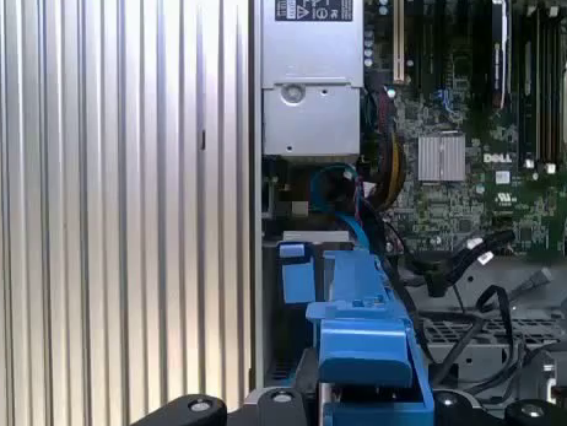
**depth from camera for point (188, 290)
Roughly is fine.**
Approx. 0.50 metres.

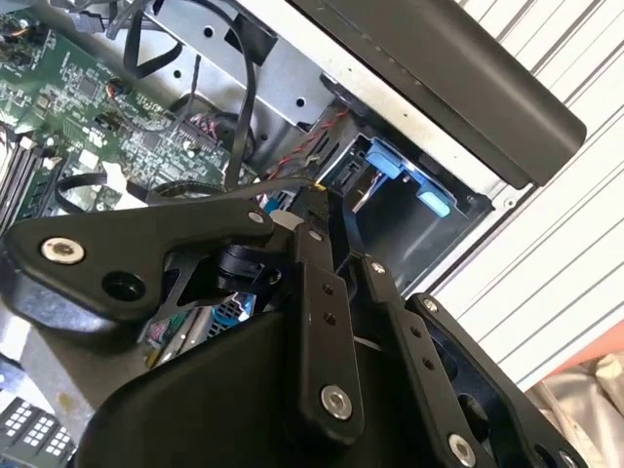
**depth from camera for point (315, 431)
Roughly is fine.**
Approx. 0.06 metres.

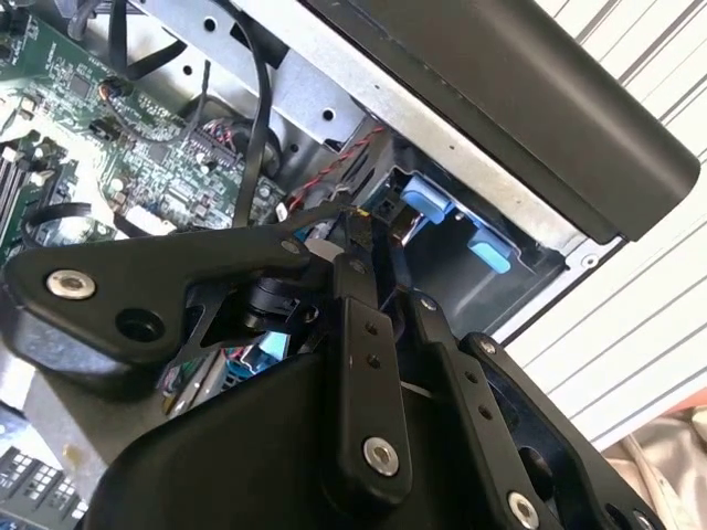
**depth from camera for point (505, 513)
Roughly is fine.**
Approx. 0.06 metres.

